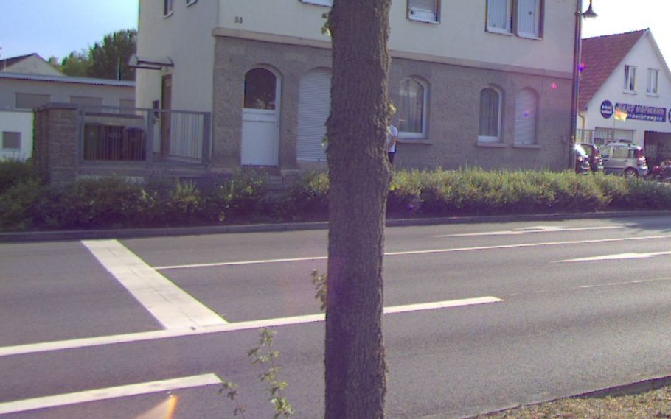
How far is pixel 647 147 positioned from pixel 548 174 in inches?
1070

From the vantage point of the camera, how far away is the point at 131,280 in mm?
8426

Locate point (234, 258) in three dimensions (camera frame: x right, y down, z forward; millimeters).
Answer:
(-1276, 613, 9997)

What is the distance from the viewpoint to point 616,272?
8.79 metres

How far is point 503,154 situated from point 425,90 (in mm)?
3149

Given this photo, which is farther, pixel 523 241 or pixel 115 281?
pixel 523 241

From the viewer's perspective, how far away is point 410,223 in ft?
46.4

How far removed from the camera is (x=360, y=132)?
229 centimetres

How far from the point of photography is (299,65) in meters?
17.6

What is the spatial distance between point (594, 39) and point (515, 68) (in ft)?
69.2

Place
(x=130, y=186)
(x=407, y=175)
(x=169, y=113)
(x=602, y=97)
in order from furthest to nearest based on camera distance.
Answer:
(x=602, y=97) → (x=169, y=113) → (x=407, y=175) → (x=130, y=186)

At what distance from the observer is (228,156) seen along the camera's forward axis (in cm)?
1710

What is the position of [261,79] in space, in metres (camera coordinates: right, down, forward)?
(-2.06, -3.61, 21.46)

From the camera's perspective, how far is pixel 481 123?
66.9 ft

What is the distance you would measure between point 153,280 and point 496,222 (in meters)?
8.04

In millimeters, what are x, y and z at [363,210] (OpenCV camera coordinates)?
(91, 4, 2304)

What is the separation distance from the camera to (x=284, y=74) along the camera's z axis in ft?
57.4

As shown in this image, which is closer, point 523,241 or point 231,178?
point 523,241

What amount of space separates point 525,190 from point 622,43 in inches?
925

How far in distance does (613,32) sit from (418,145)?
23803mm

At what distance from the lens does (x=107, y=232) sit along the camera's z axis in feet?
42.1

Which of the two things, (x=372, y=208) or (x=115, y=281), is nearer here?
(x=372, y=208)

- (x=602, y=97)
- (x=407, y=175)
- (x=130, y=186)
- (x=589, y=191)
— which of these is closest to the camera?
(x=130, y=186)
